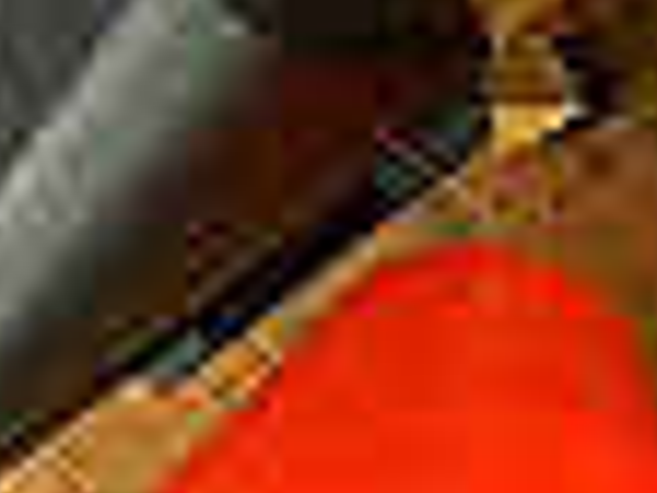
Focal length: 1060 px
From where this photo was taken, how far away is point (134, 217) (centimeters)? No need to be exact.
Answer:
It's about 15 centimeters away.
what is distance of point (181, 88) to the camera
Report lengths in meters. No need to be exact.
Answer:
It's 0.13 meters away.
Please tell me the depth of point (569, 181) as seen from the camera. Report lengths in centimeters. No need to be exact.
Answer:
About 104 centimeters from the camera.
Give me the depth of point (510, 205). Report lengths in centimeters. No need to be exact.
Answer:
The camera is 111 centimeters from point (510, 205).
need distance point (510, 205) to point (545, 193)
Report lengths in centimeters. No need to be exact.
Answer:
Straight line: 5 centimeters.
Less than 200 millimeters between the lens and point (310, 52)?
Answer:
yes
